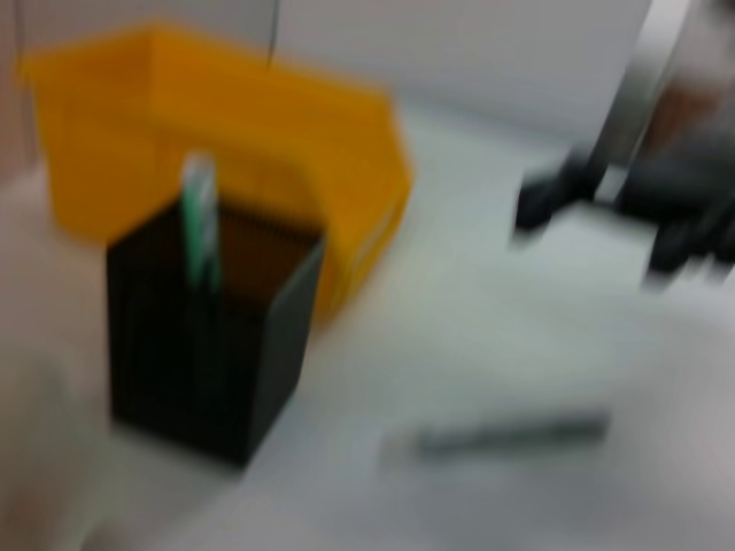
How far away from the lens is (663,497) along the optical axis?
380mm

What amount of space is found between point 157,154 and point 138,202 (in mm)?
40

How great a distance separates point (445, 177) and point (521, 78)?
0.540 ft

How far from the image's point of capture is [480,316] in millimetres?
510

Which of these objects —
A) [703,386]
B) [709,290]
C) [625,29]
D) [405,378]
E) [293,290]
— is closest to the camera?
[293,290]

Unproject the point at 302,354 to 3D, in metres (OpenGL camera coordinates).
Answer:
(-0.030, -0.040, -0.370)

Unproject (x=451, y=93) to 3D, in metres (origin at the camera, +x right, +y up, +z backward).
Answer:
(0.108, 0.218, -0.822)

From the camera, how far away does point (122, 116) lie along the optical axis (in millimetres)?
392

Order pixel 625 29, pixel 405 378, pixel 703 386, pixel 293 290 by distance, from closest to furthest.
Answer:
pixel 293 290
pixel 405 378
pixel 703 386
pixel 625 29

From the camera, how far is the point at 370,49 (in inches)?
32.65

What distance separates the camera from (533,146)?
822 millimetres

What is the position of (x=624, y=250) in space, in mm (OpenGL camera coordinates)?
(246, 26, -656)

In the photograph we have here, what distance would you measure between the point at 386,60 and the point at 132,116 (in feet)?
1.62

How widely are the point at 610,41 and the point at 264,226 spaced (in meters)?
0.56

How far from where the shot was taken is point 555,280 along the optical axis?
580mm

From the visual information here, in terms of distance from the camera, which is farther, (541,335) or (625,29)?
(625,29)

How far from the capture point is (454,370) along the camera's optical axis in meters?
0.44

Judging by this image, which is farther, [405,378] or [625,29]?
[625,29]

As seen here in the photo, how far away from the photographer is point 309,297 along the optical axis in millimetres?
334

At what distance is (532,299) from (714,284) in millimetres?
197

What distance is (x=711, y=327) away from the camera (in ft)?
1.84

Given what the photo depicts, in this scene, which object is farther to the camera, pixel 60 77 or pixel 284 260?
pixel 60 77

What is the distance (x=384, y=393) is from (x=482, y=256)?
0.730ft
